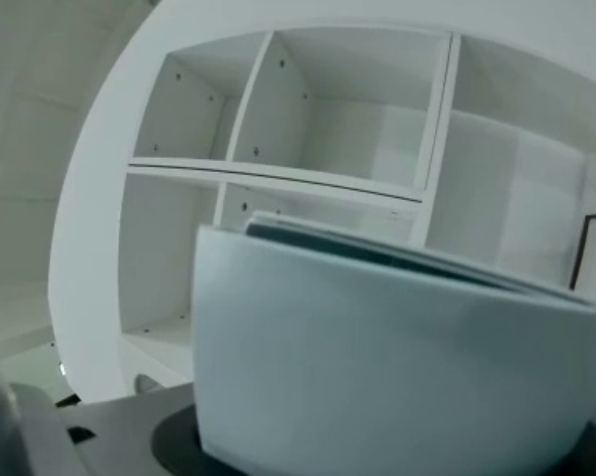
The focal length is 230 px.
In camera coordinates, the spot at (320, 49) has a depth of 15.5 inches.
The direct distance between the spot at (384, 95) and the spot at (320, 49) works out to 7.4 inches.
The spot at (325, 156) sits 23.0 inches from the camera.
